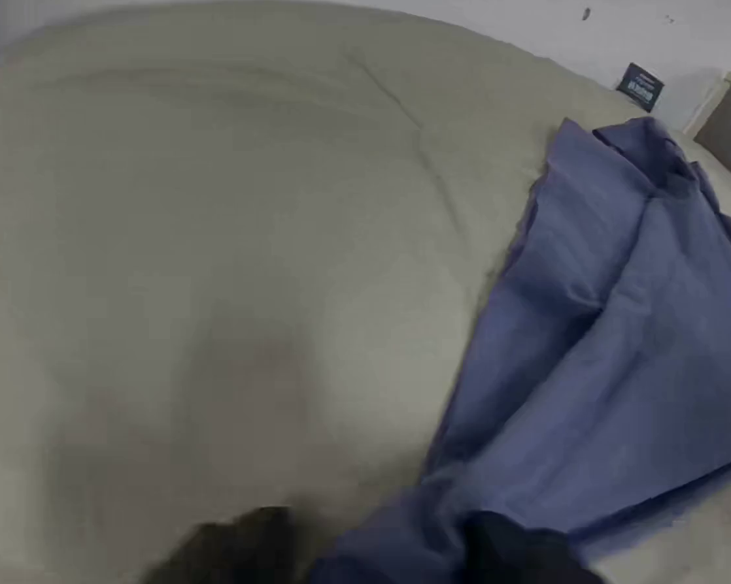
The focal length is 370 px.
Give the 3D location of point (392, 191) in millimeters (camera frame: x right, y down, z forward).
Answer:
(14, -55, 199)

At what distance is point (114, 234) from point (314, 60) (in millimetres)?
283

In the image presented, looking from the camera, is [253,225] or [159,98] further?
[159,98]

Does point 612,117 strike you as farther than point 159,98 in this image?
Yes

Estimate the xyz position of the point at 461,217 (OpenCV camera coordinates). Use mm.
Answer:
(51, -42, 197)

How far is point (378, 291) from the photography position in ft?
0.503

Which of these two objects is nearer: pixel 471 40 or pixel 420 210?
pixel 420 210

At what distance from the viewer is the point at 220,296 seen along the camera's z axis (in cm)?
13.6

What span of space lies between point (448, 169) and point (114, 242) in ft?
0.628

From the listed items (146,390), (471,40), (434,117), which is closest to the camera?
(146,390)

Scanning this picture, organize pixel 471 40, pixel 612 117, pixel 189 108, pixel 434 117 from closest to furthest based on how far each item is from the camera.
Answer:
pixel 189 108 < pixel 434 117 < pixel 612 117 < pixel 471 40

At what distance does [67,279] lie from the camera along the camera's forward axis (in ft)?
0.420

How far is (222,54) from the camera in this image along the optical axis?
31.8 centimetres

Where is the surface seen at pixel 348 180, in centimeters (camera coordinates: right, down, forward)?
(-0.9, -6.1, 19.8)

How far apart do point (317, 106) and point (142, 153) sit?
0.126 meters

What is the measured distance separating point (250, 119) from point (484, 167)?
160mm

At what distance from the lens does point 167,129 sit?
0.209 meters

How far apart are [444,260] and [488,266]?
0.024m

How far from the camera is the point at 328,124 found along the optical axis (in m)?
0.238

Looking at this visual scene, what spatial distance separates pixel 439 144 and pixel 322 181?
0.340 feet

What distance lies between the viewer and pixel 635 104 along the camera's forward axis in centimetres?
92.7

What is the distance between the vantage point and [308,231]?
0.166 metres

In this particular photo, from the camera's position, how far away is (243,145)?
0.205 m
